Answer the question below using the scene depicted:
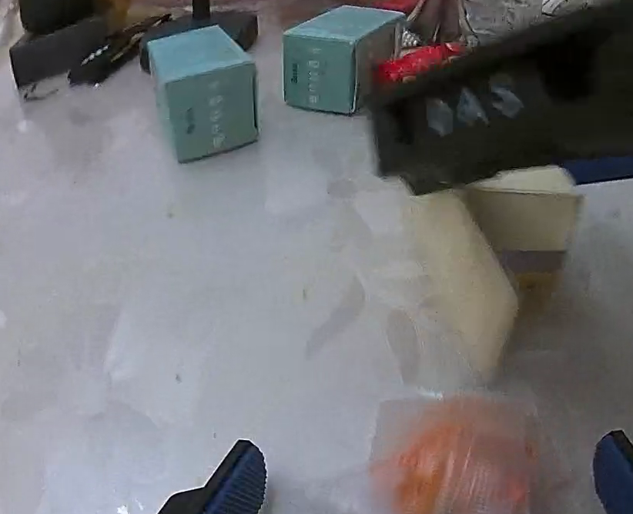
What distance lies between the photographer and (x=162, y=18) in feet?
1.37

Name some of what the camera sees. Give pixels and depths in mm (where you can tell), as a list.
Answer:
- marble table (82,363): 153 mm
- yellow box (505,255)

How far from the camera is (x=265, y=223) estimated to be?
20.2 cm

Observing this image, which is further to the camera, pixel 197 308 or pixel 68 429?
pixel 197 308

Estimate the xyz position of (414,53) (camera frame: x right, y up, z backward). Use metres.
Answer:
(0.053, 0.126, -0.267)

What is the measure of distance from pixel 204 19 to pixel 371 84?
0.676 feet

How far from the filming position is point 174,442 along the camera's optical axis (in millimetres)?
131

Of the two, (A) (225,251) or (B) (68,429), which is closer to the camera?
(B) (68,429)

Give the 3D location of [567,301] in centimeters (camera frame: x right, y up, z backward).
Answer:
(9.7, -1.6, -16.5)

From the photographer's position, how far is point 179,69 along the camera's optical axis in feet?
0.73

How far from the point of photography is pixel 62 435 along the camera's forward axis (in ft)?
0.43

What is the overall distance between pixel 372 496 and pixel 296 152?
17.8 cm

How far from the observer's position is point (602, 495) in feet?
0.28

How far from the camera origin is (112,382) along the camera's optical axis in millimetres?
147

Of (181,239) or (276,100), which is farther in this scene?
(276,100)

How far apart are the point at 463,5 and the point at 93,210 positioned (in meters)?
0.35

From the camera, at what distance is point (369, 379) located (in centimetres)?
14.4

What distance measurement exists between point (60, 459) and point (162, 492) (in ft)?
0.13
